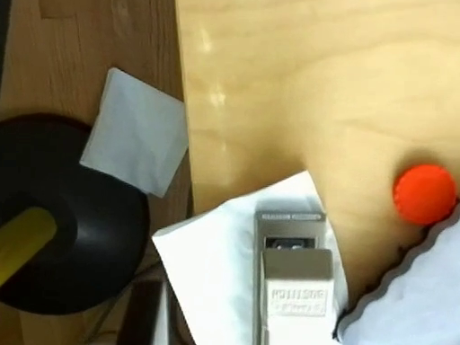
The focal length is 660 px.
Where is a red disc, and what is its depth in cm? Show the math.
Location: (427, 187)
Edge pixels: (393, 194), (455, 194)
Apparent span = 455 - 393 = 62 px
Real span: about 3.2 cm
Distance = focal length * real span / apparent span = 660 * 3.2 / 62 = 34.1 cm
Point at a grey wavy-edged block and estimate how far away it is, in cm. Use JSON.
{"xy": [438, 299], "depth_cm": 33.5}
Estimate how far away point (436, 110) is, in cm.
33.4
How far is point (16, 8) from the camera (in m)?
1.047
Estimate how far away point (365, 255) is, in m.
0.353
